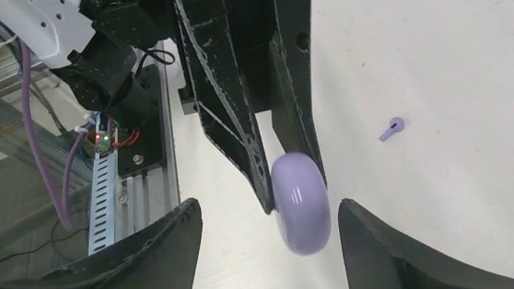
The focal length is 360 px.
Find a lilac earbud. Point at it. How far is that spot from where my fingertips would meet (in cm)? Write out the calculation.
Where the fingertips would meet: pixel (270, 206), depth ≈ 14.9 cm
Lilac earbud: pixel (396, 124), depth ≈ 39.5 cm
Forward = object depth - fingertip depth = 39.5 - 14.9 = 24.6 cm
Right of the fingertips ≈ 13.7 cm
Down from the fingertips ≈ -6.1 cm
Straight-line distance = √(forward² + right² + down²) = √(24.6² + 13.7² + (-6.1)²) = 28.8 cm
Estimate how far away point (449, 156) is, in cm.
36.9
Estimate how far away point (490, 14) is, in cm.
44.2
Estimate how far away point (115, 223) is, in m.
0.455
